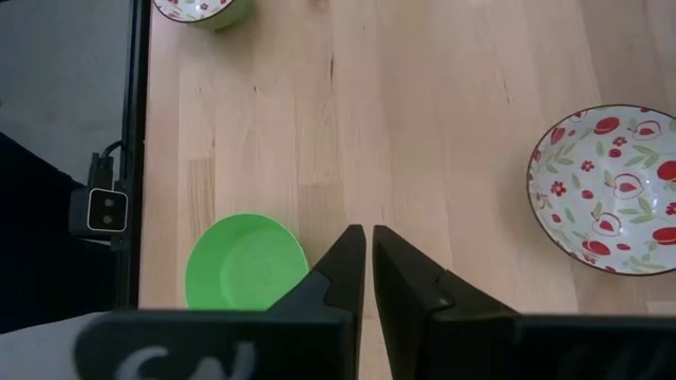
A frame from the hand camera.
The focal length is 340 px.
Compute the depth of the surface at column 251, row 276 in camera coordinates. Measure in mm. 343
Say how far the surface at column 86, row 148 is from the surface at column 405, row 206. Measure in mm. 1632
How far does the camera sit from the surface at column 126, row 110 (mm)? 413
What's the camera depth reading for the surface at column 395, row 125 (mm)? 338
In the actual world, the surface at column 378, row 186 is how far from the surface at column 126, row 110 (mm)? 323
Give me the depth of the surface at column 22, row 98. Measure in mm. 1591
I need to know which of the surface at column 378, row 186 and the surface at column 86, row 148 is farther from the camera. surface at column 86, row 148
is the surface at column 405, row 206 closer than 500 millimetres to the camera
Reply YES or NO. YES.
